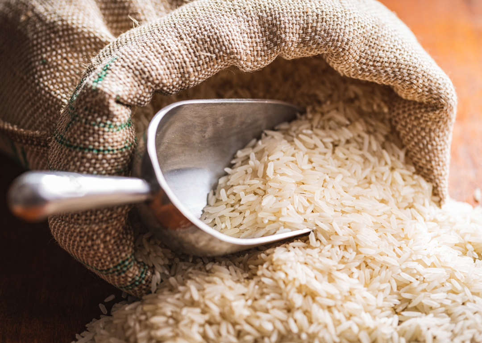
The spot at x=216, y=26 lies at a distance from the scoop handle at x=71, y=193 of about 11 centimetres.
The extra depth of the spot at x=110, y=120 over the scoop handle at x=71, y=193 is 4 centimetres.
The straight-line distance between the spot at x=175, y=31 and the spot at x=151, y=249 is 11 centimetres.
Seen from the camera, the spot at x=151, y=249 lies at a depth of 24 centimetres.
The z-distance from the camera to the spot at x=175, y=31 is 24 centimetres.
From the look of it, the spot at x=216, y=26 is 24 centimetres from the camera.
